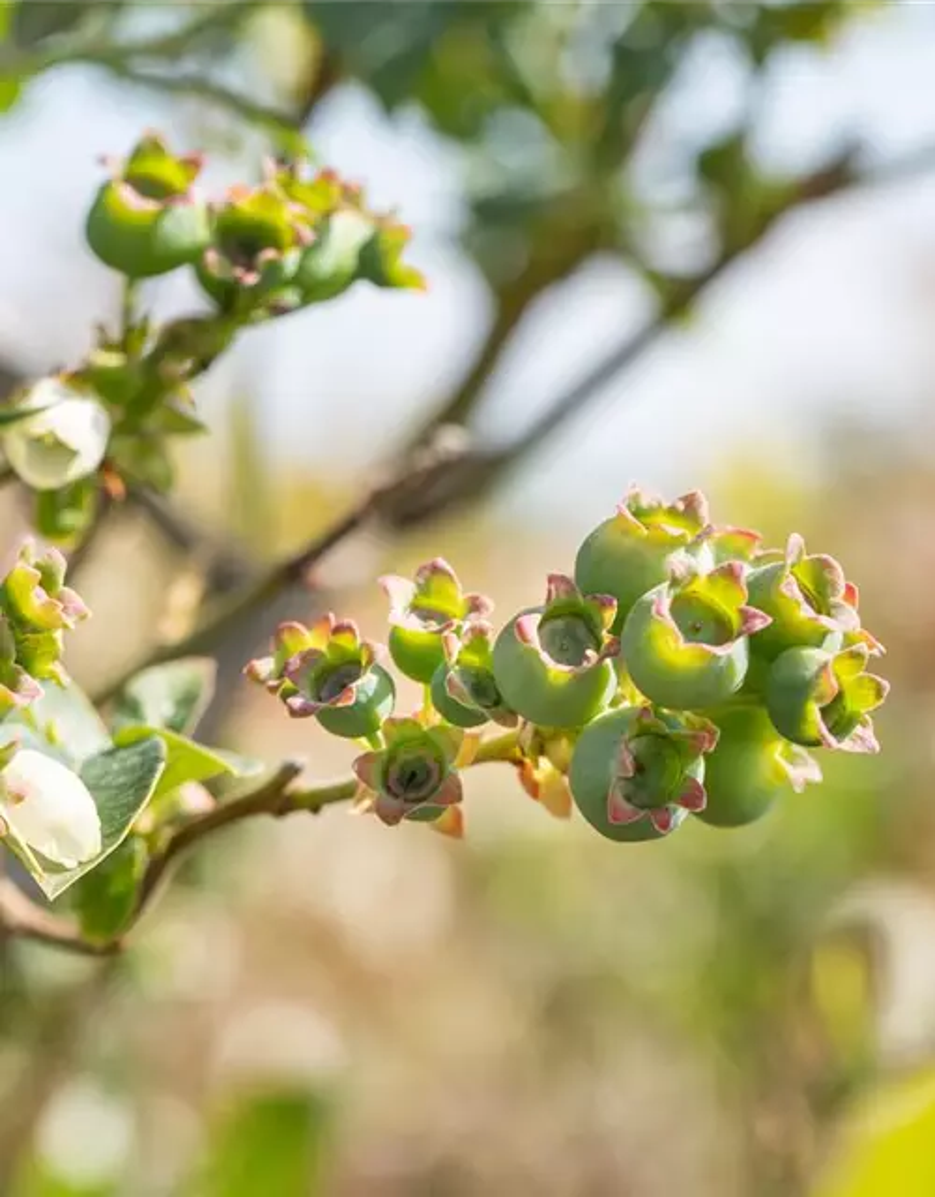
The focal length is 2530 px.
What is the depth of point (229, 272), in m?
0.205
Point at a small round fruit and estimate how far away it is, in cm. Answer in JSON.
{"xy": [603, 778], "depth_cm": 17.1}
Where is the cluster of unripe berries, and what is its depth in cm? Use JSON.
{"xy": [606, 676], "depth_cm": 17.4}
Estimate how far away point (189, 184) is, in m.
0.209
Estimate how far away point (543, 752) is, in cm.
18.3
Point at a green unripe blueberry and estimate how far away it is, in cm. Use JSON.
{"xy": [690, 640], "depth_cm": 17.0}
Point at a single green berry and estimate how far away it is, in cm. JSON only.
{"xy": [558, 657], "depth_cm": 17.4}
